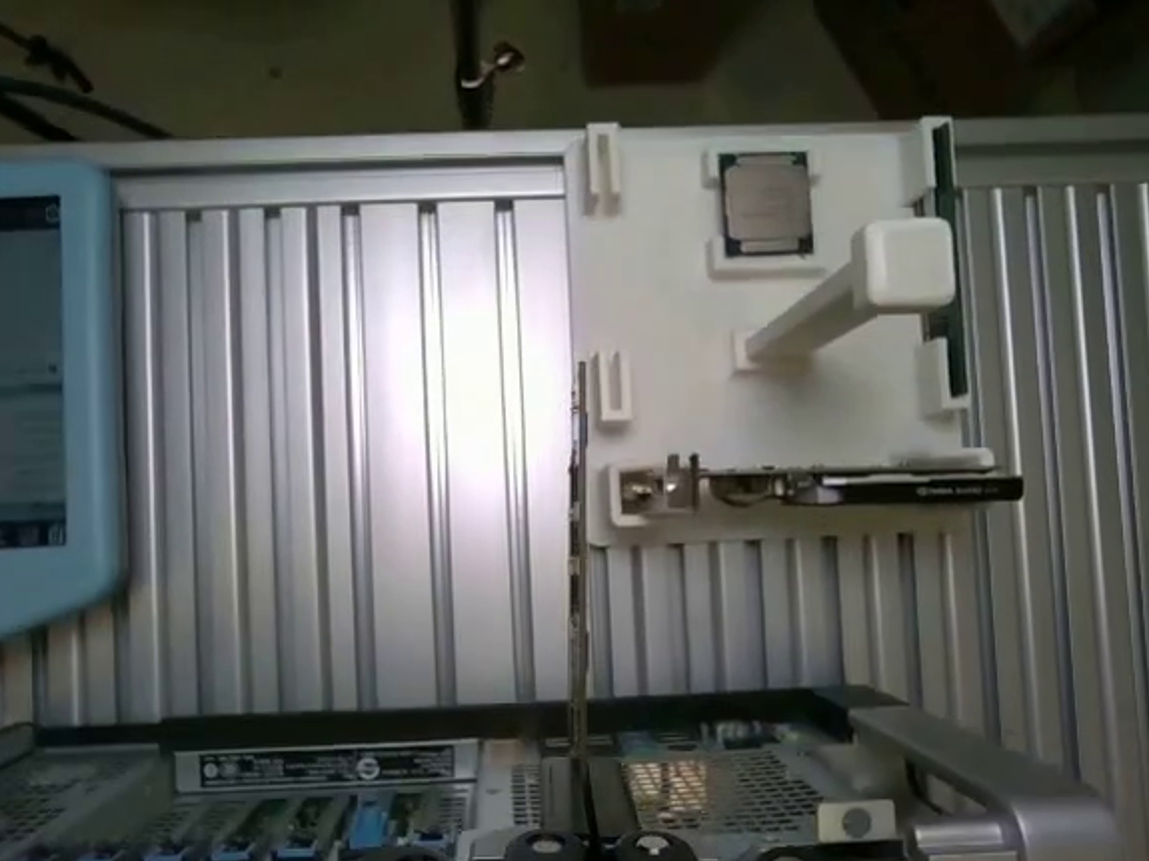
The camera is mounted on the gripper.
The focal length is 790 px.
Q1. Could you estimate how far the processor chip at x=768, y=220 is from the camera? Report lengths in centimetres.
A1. around 38.9 centimetres

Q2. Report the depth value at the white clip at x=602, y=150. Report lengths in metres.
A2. around 0.393 metres

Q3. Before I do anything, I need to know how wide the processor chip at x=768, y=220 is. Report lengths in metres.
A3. around 0.043 metres

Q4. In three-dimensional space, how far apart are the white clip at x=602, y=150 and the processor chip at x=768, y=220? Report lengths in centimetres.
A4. around 9.0 centimetres

